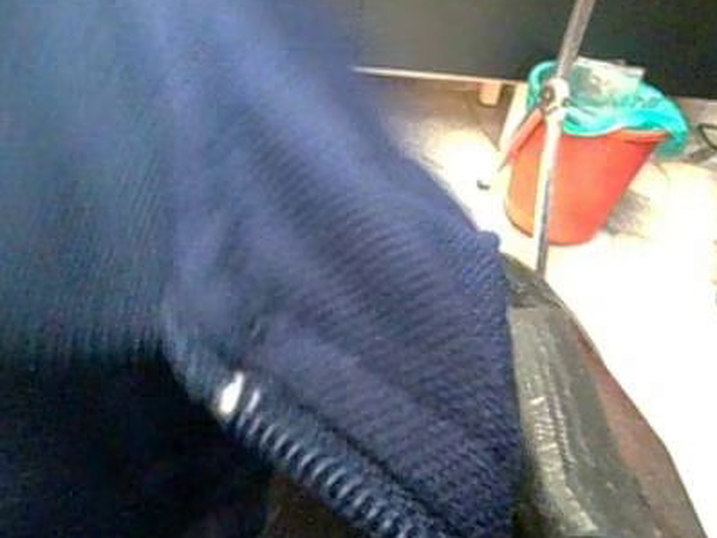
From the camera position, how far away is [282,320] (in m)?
0.060

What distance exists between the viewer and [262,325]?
0.196ft

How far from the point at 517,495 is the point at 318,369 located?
0.019m

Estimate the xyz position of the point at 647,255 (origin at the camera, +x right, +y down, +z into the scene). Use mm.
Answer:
(485, -21, 1220)

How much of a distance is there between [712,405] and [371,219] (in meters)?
1.073

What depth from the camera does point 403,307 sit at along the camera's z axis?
5.9 cm

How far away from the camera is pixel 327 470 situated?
53 mm

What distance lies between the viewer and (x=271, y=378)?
5.7 centimetres

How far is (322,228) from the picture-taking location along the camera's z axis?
2.49 inches

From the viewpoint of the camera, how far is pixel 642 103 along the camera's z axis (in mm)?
1115

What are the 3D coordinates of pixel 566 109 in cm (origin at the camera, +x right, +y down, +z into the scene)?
(30.6, -23.4, 108.7)

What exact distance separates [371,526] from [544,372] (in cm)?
2.1

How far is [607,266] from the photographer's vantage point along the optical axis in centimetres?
119.0

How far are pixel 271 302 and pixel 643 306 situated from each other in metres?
1.158

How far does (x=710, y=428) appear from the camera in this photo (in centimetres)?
96.7

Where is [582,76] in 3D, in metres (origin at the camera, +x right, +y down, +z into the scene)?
(0.334, -0.285, 1.102)
